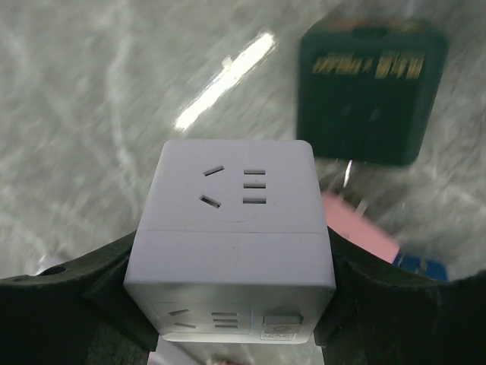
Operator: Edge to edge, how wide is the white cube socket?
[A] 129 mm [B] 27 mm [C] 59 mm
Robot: C
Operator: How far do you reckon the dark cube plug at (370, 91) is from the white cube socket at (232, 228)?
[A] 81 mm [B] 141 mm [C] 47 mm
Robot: A
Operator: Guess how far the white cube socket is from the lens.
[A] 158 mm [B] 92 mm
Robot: B
